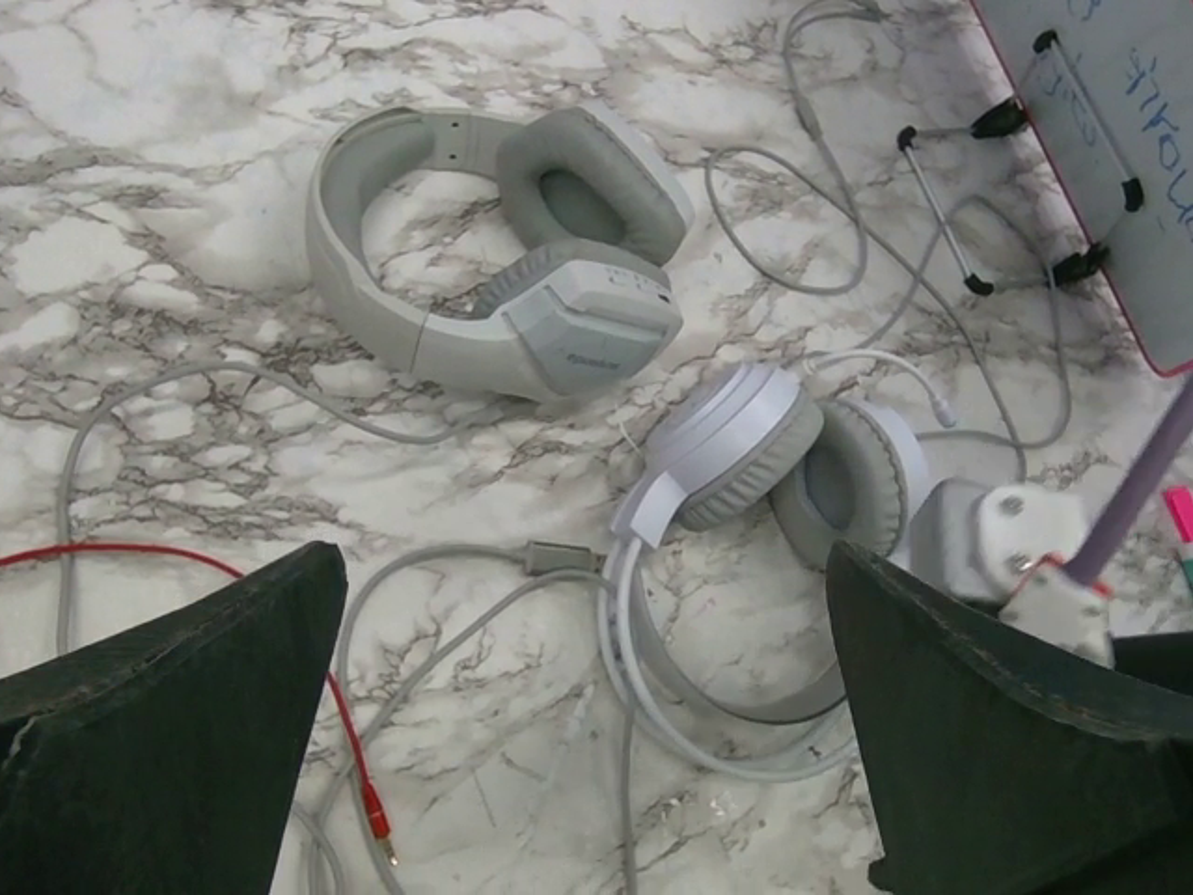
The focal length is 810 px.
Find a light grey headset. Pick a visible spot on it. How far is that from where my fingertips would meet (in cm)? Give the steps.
Where the fingertips would meet: at (583, 559), depth ≈ 14.9 cm
Light grey headset: at (573, 321), depth ≈ 39.8 cm
Forward = object depth − fingertip depth = 39.8 − 14.9 = 24.9 cm
Right of the fingertips ≈ -1.7 cm
Down from the fingertips ≈ -8.5 cm
Straight-line distance = √(forward² + right² + down²) = √(24.9² + (-1.7)² + (-8.5)²) = 26.4 cm
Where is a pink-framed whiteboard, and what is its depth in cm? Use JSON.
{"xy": [1165, 107], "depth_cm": 50.3}
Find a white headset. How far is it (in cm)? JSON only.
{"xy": [755, 442], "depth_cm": 40.9}
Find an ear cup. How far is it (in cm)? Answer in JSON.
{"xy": [578, 191], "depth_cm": 45.8}
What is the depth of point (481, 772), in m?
0.401
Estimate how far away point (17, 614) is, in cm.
34.8
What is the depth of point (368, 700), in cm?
39.1
